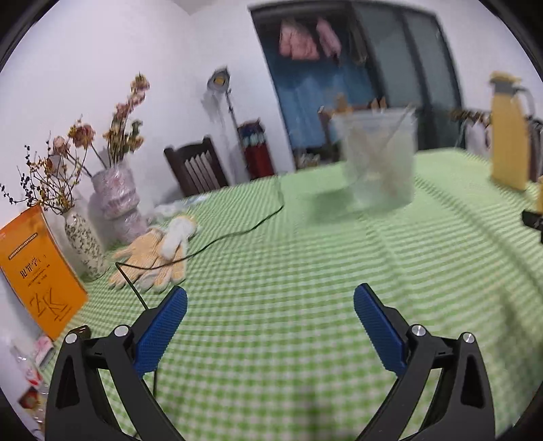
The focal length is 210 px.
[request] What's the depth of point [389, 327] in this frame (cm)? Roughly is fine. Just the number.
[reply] 7
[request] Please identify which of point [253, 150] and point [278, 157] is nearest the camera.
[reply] point [253, 150]
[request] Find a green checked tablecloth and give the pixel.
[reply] [288, 288]
